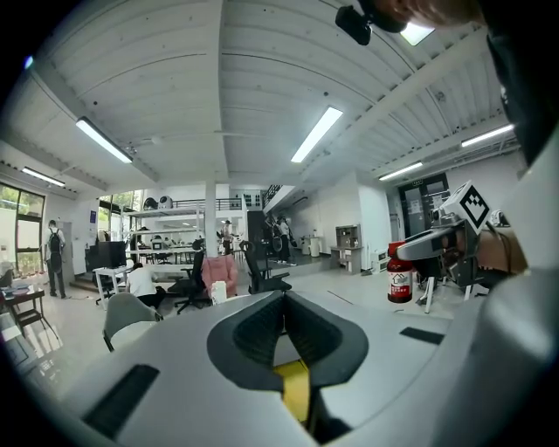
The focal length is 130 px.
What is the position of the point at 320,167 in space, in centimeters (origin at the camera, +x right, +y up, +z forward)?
(98.1, 152.1, 323.4)

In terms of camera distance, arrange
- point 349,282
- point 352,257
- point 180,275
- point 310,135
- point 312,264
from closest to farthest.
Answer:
1. point 310,135
2. point 180,275
3. point 349,282
4. point 352,257
5. point 312,264

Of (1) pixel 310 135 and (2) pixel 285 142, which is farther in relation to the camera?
(2) pixel 285 142

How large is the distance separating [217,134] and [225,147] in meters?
0.70

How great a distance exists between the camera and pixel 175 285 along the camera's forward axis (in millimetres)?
1656

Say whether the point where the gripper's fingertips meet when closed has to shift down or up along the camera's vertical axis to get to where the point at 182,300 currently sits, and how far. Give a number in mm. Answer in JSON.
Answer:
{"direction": "down", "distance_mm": 1395}

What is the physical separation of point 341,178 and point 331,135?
1.93 meters

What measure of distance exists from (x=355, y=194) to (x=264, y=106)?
3.04 metres

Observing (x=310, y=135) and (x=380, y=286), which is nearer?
(x=310, y=135)

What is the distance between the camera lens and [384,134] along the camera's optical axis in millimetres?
1818

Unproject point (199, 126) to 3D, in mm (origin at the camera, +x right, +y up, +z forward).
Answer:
(-1263, 1510, 1538)

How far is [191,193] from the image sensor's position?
6294 millimetres

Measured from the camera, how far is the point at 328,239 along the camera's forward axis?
445.6cm

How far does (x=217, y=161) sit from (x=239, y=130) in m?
1.08

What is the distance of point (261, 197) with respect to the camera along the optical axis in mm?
6393

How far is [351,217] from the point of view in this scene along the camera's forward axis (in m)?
3.51

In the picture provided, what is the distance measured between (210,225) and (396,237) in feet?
19.70

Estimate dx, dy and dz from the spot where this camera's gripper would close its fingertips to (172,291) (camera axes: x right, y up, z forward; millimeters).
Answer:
(-1742, -990, 1489)

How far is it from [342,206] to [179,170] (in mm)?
4578

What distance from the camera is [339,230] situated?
3919mm

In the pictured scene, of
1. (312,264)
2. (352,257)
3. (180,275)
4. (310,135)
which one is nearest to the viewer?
(310,135)

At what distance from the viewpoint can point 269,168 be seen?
3.19m

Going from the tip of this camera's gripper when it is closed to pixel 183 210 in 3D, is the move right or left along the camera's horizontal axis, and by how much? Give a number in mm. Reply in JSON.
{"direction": "left", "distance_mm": 2131}

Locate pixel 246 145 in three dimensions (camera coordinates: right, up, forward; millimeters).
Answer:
(-675, 1505, 2225)

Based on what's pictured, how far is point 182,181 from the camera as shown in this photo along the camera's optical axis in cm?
278.2

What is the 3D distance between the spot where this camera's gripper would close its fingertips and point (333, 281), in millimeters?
3333

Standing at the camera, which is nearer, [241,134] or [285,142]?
[241,134]
